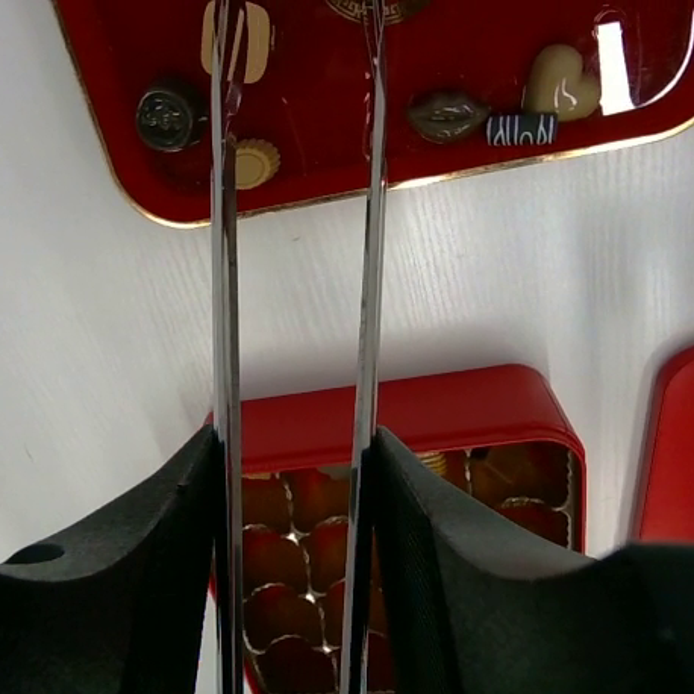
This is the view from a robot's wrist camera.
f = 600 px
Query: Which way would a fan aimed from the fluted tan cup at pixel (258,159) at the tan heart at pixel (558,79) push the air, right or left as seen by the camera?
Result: right
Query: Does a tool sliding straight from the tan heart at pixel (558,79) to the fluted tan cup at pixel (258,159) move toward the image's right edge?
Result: no
